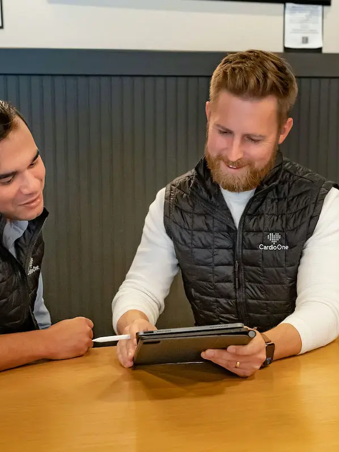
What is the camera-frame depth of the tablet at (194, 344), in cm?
103.0
